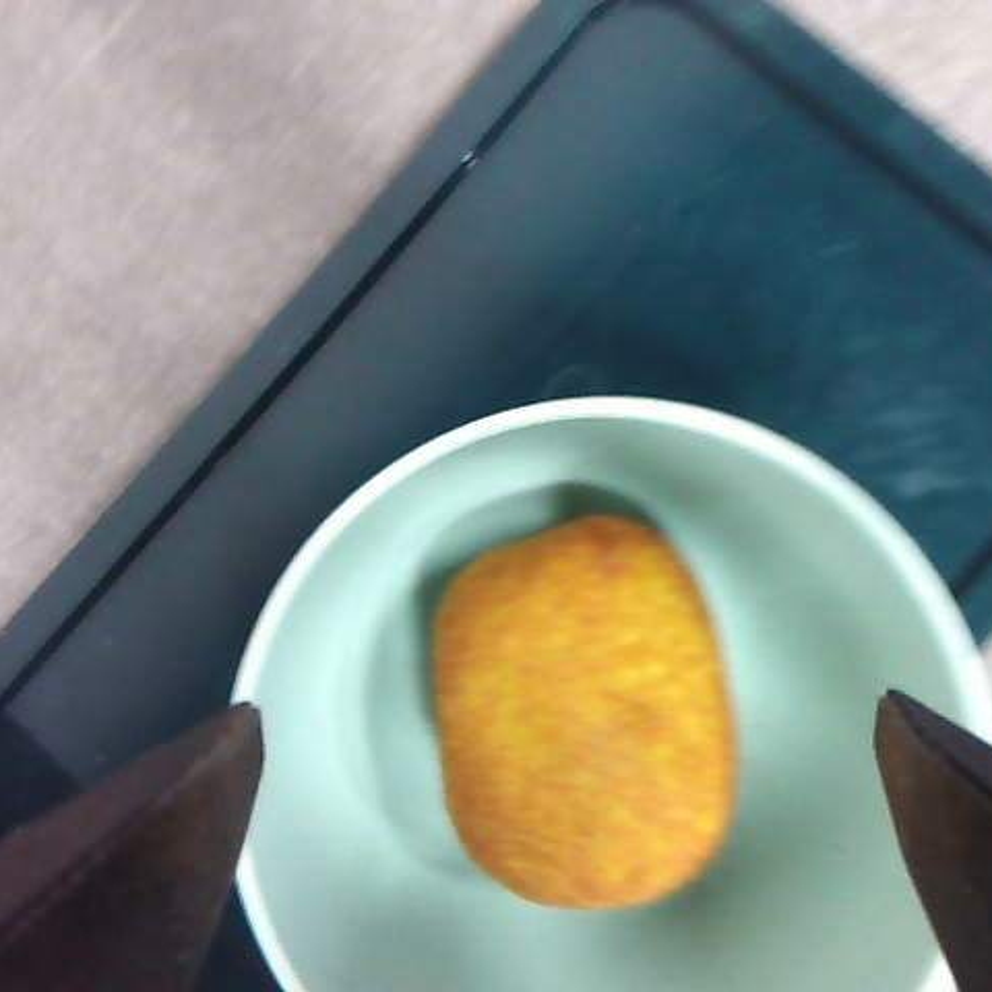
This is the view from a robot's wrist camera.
On which side, left or right, of the fingers is the bowl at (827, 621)? Return JSON. Answer: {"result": "right"}
Please estimate how far the bowl lies ahead of the gripper tips along its pointing axis. In inches, please. No need to be exact. Return JSON. Answer: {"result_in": 2}
Determine whether the yellow-brown fruit is within 2 in of the end-effector fingertips. Return JSON. Answer: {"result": true}
